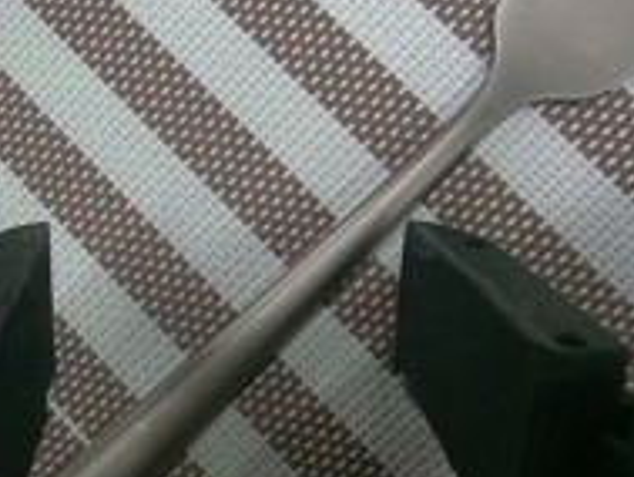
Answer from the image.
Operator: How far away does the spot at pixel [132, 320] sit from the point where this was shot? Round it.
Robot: 12cm from the camera.
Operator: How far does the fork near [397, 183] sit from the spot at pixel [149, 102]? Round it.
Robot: About 4cm, straight-line.
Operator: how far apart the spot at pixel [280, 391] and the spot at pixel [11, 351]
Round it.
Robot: Roughly 6cm in a straight line.
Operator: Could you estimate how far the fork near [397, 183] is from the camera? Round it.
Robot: Roughly 12cm.
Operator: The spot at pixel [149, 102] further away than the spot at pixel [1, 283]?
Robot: yes
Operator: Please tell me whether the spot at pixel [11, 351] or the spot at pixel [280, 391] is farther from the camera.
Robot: The spot at pixel [280, 391] sits farther back.
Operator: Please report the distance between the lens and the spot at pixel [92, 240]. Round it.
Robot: Looks like 12cm.
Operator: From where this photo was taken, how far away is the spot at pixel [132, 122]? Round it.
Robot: Looks like 12cm.
